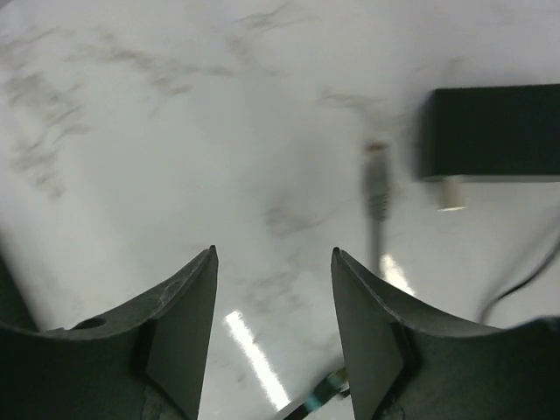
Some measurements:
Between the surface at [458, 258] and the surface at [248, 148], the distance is 13.6 cm.
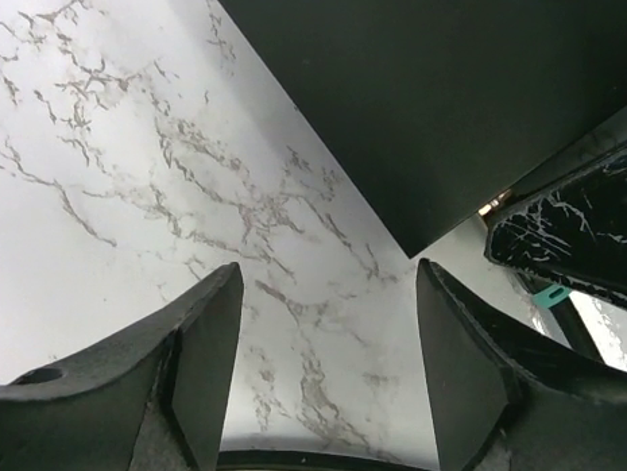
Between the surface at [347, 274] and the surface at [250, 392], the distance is 5.1 cm.
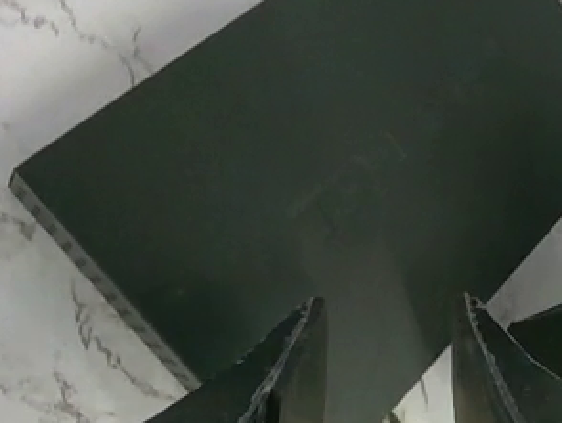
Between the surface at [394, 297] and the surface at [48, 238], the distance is 8.4 cm.
